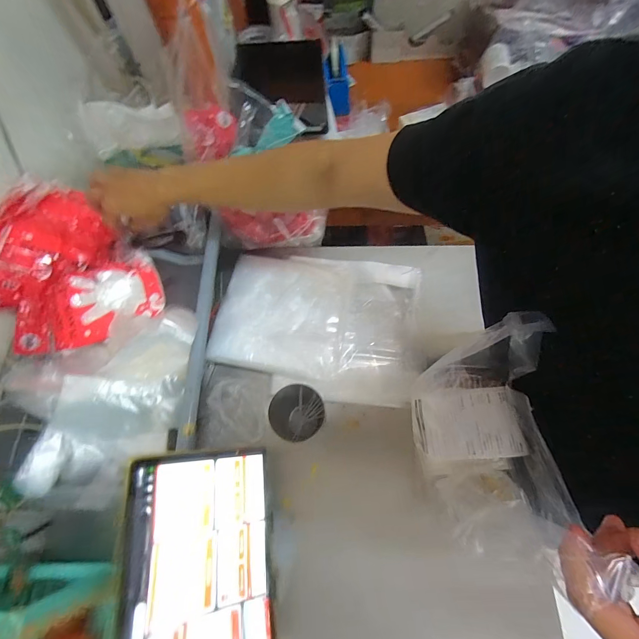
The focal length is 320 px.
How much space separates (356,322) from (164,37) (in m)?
0.486

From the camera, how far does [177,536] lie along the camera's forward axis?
1.183 ft

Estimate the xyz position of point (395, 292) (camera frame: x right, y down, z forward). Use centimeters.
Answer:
(13.7, -4.9, 57.7)

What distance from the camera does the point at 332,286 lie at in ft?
1.920

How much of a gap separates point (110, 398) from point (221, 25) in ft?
2.337

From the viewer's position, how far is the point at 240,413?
49.0cm

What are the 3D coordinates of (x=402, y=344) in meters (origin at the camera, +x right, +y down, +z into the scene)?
(0.141, 0.042, 0.543)

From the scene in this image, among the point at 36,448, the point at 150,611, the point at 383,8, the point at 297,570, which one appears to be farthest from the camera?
the point at 383,8

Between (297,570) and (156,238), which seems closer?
(297,570)

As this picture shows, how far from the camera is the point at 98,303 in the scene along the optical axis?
0.490 m

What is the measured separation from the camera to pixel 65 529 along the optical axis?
47.3cm

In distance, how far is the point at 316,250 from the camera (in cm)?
63.1

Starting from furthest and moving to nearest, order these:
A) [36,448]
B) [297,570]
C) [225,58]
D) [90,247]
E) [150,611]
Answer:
[225,58] > [90,247] > [297,570] > [36,448] > [150,611]

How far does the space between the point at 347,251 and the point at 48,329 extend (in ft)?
1.682

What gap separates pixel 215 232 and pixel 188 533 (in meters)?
0.430

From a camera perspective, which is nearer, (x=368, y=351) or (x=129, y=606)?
(x=129, y=606)

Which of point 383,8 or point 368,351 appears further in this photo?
point 383,8

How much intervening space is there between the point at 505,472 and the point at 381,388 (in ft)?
0.640

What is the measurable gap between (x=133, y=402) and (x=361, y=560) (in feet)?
1.310

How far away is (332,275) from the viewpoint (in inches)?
23.34

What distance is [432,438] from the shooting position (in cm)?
39.3

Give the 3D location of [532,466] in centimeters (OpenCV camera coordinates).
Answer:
(24.7, 17.1, 37.3)

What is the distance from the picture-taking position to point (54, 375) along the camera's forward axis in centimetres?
45.4
